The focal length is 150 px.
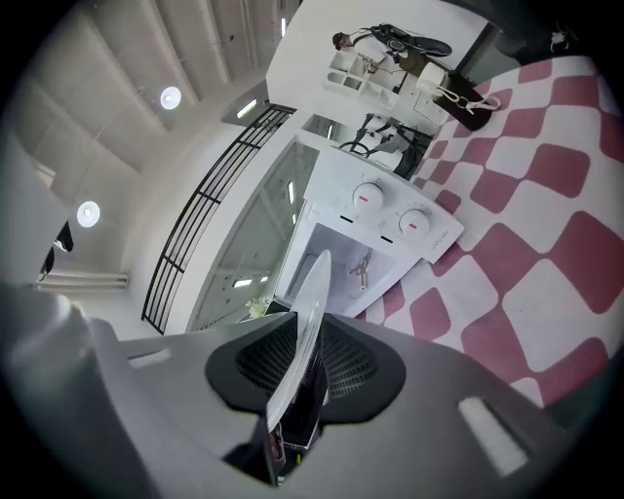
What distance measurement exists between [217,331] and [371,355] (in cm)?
8.2

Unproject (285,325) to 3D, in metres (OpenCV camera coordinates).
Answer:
(-0.017, 0.053, 0.090)

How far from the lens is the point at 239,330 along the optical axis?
7.2cm

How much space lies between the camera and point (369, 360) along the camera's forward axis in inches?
2.23

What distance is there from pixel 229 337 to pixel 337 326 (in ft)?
0.204

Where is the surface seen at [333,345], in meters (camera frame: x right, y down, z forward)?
(0.015, 0.067, 0.087)

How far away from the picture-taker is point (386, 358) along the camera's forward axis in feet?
0.170

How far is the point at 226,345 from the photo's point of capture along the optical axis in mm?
57

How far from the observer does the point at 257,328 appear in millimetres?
75

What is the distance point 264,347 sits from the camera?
0.068 m

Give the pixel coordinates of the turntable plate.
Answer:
(302, 341)

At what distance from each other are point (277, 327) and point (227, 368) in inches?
1.57

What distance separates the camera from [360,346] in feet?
0.213

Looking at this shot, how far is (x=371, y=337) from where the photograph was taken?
0.069 meters
